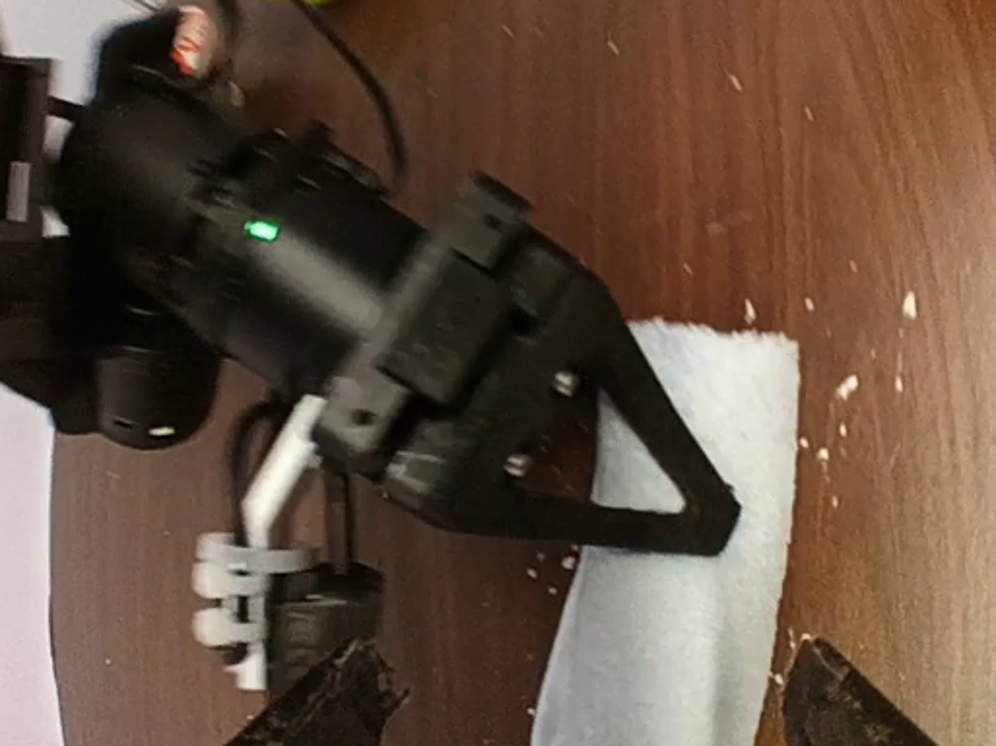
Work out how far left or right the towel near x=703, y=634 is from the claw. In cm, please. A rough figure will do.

Right 4 cm

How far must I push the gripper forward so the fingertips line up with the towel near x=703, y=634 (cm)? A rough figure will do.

Around 6 cm

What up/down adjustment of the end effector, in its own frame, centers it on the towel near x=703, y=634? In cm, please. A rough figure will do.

Down 6 cm

